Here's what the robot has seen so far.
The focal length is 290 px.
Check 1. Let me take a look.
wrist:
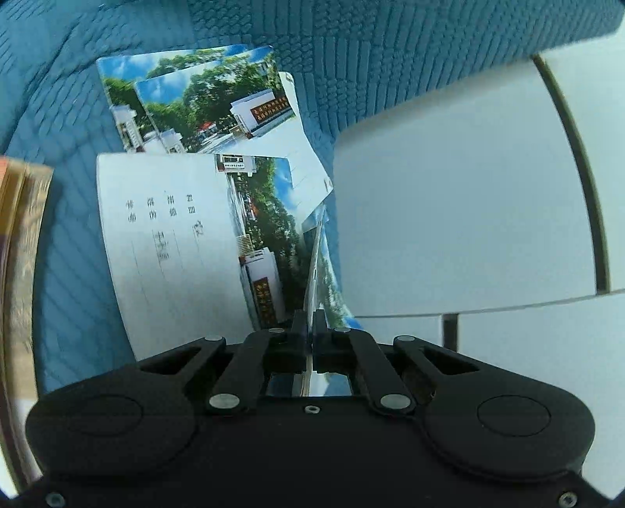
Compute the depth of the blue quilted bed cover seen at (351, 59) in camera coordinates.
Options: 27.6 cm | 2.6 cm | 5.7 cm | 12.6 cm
27.6 cm

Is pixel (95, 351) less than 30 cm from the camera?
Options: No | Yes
Yes

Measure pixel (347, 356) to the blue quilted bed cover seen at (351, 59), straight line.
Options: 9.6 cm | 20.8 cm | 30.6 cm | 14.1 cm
30.6 cm

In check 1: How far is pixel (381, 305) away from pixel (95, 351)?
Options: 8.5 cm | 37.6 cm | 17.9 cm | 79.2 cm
37.6 cm

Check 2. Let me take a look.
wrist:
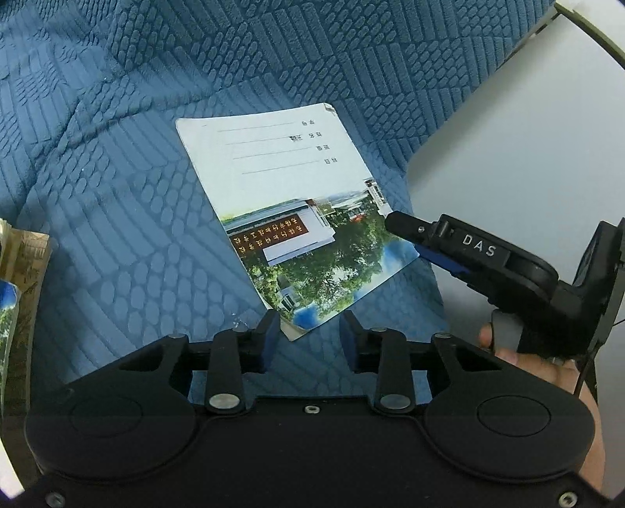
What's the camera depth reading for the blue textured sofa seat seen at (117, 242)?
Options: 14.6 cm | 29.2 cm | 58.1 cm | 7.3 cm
14.6 cm

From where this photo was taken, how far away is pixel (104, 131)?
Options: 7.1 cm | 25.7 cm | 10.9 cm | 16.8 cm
16.8 cm

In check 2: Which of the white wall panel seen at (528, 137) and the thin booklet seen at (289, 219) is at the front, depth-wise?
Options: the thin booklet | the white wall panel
the thin booklet

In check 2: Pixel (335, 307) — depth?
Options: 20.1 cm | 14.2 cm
20.1 cm

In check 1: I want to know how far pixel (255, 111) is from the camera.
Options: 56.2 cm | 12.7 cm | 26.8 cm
26.8 cm

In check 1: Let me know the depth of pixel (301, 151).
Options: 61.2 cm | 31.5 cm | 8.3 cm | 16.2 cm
31.5 cm

